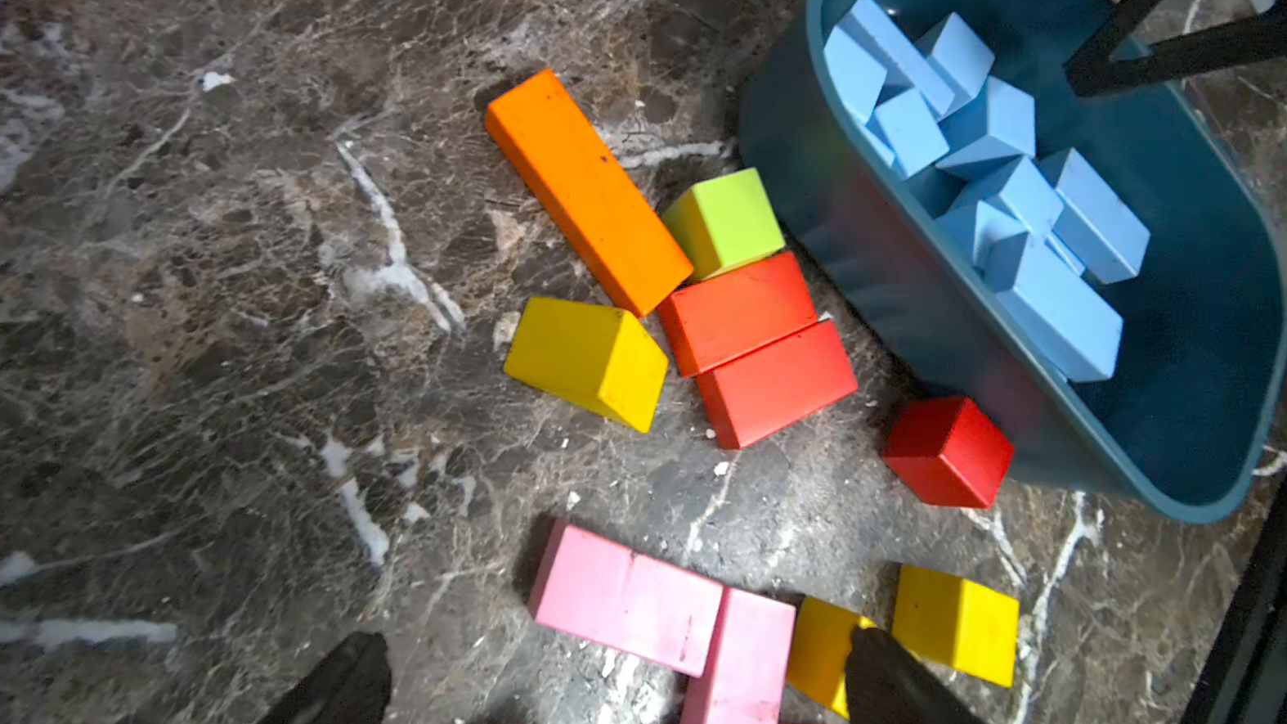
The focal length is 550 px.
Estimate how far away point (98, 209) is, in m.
0.161
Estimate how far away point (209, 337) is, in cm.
16.5
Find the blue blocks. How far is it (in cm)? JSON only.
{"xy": [1010, 206], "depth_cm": 22.7}
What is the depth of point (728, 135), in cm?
24.0
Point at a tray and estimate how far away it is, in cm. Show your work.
Position in the image: (857, 247)
Edge pixels: (886, 346), (1180, 95)
Apparent size = sqrt((1180 - 886)**2 + (346 - 95)**2) = 387 px
Actual size ~ 15.4 cm
Distance = focal length * actual size / apparent size = 550 * 15.4 / 387 = 21.9 cm
